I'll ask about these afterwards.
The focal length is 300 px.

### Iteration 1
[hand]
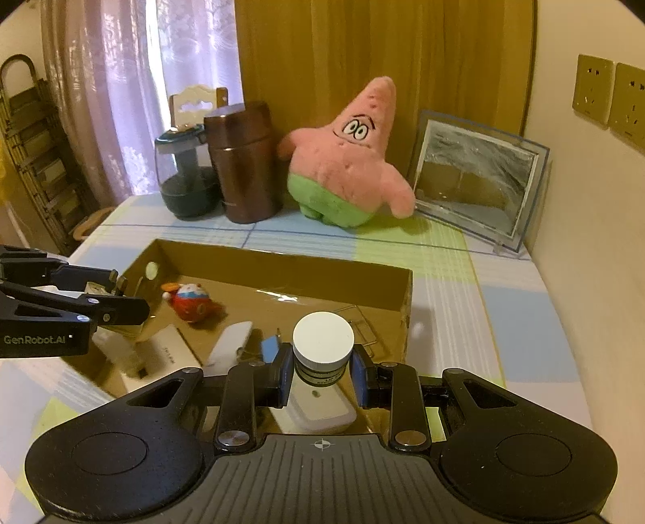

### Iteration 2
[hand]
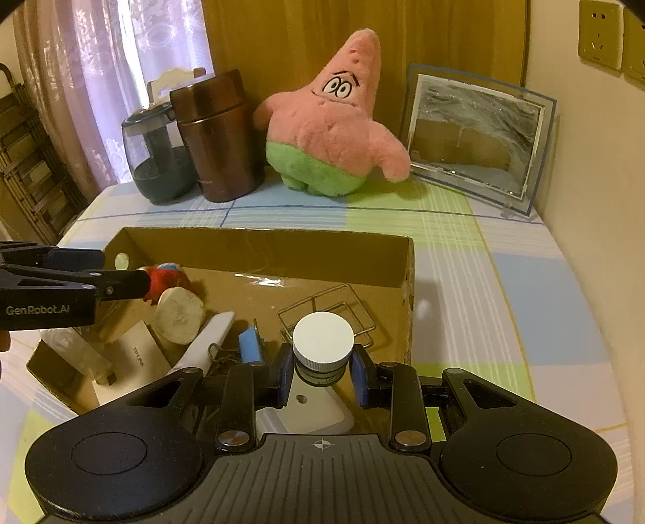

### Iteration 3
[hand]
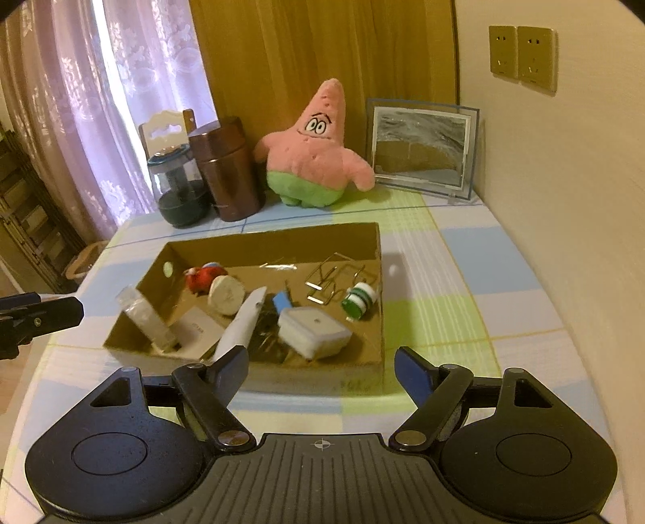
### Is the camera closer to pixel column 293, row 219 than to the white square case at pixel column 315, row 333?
No

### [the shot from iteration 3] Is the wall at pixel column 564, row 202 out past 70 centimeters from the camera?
No

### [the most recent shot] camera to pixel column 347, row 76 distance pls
48.0 centimeters

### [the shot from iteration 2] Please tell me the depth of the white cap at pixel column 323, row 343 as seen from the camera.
12.9 centimeters

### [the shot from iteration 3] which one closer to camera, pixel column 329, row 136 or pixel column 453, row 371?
Pixel column 453, row 371

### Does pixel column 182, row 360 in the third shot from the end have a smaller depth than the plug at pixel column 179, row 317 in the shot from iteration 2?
No

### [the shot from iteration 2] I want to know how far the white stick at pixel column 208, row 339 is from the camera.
23.3 centimeters

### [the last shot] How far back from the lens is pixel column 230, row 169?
51.2 centimeters

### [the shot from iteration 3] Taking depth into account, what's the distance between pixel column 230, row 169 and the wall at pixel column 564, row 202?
53.2 centimeters

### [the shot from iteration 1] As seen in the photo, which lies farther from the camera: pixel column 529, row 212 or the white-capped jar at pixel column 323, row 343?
Pixel column 529, row 212

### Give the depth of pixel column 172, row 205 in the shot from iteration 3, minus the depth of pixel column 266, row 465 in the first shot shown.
50.4 centimeters

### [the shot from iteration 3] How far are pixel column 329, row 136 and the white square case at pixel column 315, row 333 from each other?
36.7 centimeters

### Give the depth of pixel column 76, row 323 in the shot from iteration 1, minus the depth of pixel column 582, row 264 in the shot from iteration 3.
-14.6 centimeters

